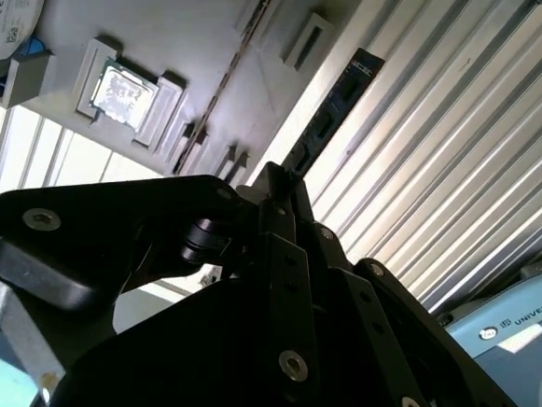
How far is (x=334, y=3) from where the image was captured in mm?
237

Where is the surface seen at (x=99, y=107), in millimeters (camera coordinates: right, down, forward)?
(-119, -66, 252)

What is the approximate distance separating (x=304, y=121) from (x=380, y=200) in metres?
0.097

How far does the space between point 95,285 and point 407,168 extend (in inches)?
10.96

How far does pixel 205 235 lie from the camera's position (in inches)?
4.06

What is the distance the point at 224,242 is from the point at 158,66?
0.188 meters

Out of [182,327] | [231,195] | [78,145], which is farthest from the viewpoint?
[78,145]

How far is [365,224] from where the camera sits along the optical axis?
32.8 centimetres

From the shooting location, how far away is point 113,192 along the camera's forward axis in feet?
0.287

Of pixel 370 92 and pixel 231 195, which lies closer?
pixel 231 195

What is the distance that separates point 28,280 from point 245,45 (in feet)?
0.696

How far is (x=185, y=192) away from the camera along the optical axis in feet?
0.326

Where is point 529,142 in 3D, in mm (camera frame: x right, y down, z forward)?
(206, -49, 293)

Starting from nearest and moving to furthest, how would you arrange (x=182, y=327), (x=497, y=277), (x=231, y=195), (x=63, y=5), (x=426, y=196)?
(x=182, y=327), (x=231, y=195), (x=63, y=5), (x=426, y=196), (x=497, y=277)

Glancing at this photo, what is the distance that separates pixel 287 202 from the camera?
0.130 meters

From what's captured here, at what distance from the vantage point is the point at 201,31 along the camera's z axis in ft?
0.789

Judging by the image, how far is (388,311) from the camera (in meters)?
0.104

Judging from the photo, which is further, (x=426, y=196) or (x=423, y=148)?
(x=426, y=196)

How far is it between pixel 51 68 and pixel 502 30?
12.24 inches

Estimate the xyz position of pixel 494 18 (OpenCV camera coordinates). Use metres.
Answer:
(0.152, -0.126, 0.248)

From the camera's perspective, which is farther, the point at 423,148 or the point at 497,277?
the point at 497,277

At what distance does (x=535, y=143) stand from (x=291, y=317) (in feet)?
1.021

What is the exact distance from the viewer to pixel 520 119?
0.931ft
